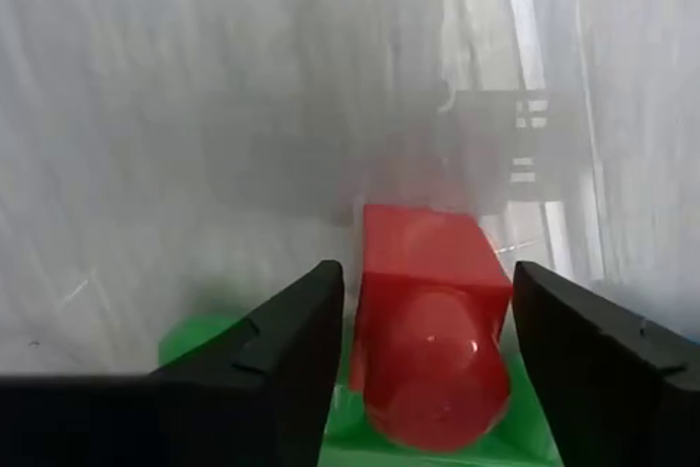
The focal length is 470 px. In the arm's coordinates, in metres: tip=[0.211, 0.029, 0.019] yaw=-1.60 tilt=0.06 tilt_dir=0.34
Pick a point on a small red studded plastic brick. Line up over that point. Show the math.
Small red studded plastic brick: pixel (423, 327)
Going straight down, the gripper lands at: (428, 291)
Offset right in the picture ≈ -0.002 m
Offset up in the picture ≈ 0.004 m
Picture right, in the arm's axes = (cos(yaw), sin(yaw)) = (cos(-1.60), sin(-1.60)) = (-0.029, -1.000)
Picture up, in the arm's axes = (-sin(yaw), cos(yaw)) = (1.000, -0.029)
Move = offset right · picture right + offset up · picture up = -0.002 · (-0.029, -1.000) + 0.004 · (1.000, -0.029) = (0.004, 0.002) m
New position = tip + move = (0.211, 0.029) + (0.004, 0.002) = (0.215, 0.031) m
Length of the move = √(0.004² + 0.002²) = 0.004 m
Lined up before the move (within 0.02 m)? 0.004 < 0.02, so yes
